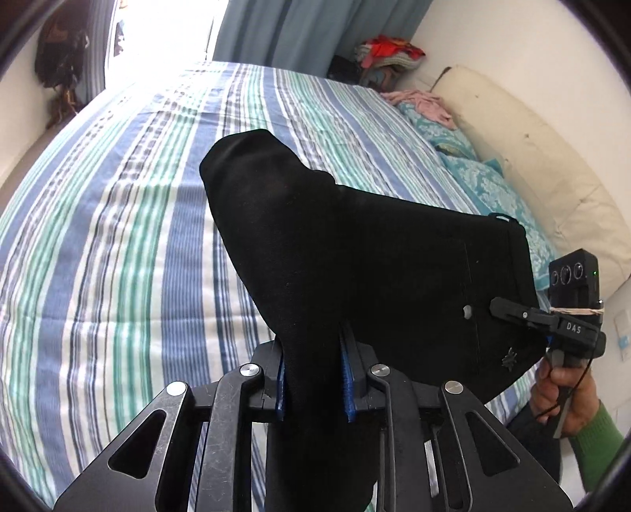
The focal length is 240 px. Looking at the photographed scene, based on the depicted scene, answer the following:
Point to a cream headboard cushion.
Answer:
(532, 158)

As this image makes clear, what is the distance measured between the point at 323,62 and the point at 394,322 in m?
2.243

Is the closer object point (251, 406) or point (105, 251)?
point (251, 406)

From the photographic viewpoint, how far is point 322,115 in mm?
768

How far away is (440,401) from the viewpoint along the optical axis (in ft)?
0.227

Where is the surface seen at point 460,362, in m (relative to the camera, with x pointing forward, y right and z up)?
(0.171, 0.130, -0.089)

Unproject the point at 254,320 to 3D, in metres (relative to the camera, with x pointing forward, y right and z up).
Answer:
(0.280, -0.069, -0.071)

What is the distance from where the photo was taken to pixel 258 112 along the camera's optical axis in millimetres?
644

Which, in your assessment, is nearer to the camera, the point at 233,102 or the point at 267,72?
the point at 233,102

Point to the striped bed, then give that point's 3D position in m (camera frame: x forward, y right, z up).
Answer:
(118, 236), at (0.276, -0.287, 0.036)

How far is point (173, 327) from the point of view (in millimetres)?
241

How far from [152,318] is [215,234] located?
0.499ft

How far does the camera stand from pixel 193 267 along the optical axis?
0.294 metres

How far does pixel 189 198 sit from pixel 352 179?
0.383 metres

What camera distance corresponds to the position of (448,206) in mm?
680

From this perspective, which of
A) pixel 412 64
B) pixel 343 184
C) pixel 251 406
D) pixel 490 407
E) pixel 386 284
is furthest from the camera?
pixel 412 64

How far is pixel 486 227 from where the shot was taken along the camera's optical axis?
0.679 ft

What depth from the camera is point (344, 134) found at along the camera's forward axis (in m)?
0.738

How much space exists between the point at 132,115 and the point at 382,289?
767 mm

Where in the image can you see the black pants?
(355, 252)
